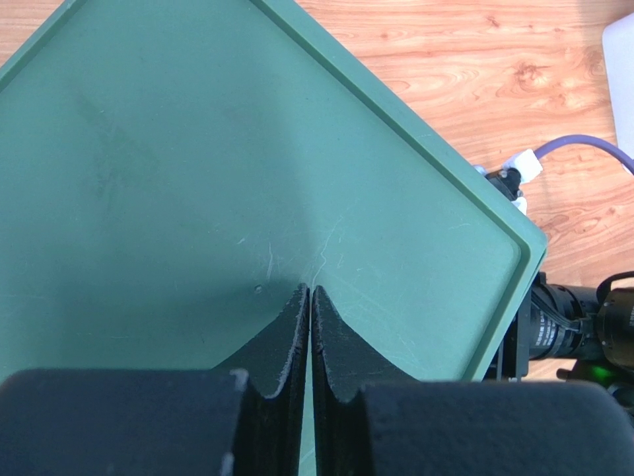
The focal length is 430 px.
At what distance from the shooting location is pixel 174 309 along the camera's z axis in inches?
5.40

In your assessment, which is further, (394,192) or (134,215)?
(394,192)

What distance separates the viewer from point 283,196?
0.152 metres

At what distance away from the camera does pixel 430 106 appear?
0.446m

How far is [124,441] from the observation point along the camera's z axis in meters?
0.029

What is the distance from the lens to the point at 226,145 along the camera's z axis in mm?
147

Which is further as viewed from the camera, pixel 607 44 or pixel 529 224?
pixel 607 44

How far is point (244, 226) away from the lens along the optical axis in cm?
14.7

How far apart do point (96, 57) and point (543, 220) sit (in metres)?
0.493

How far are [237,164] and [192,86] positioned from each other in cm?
3.0

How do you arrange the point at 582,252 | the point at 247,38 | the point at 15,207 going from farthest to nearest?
the point at 582,252, the point at 247,38, the point at 15,207

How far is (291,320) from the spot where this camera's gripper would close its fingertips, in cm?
4.0

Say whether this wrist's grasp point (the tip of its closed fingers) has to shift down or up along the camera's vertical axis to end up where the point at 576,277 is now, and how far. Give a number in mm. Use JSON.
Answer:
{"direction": "down", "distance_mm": 27}

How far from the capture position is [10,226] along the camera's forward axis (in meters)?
0.124

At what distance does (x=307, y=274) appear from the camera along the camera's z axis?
15.3cm

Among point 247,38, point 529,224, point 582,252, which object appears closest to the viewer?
point 247,38

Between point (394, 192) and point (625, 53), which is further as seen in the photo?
point (625, 53)

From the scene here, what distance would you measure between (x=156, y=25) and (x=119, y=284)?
0.282 feet

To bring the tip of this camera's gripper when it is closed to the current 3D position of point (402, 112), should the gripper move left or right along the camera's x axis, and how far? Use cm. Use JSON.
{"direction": "right", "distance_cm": 3.6}

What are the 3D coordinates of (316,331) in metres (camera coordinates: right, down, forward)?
(0.000, 0.023, 0.105)

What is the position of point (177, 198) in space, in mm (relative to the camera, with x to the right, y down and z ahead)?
(-46, -13, 140)

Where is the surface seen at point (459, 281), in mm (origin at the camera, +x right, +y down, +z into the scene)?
(58, 18, 176)

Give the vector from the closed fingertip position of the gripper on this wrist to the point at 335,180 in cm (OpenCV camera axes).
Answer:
(0.9, -4.2, 1.1)

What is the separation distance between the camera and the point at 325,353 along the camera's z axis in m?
0.088

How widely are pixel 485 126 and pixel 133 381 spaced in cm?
50.0

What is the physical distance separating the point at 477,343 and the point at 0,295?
169 mm
